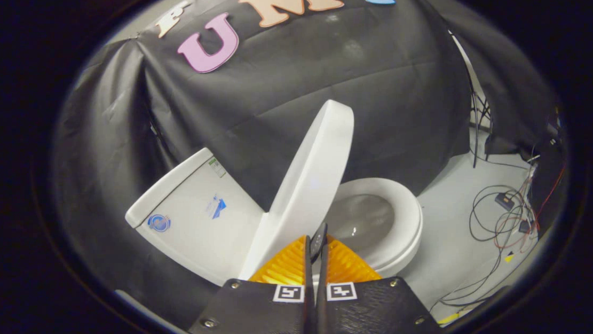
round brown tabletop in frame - 0
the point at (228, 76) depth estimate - 0.60 m
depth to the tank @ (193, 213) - 0.35 m
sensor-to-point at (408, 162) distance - 0.67 m
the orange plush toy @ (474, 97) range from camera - no orange plush toy in view
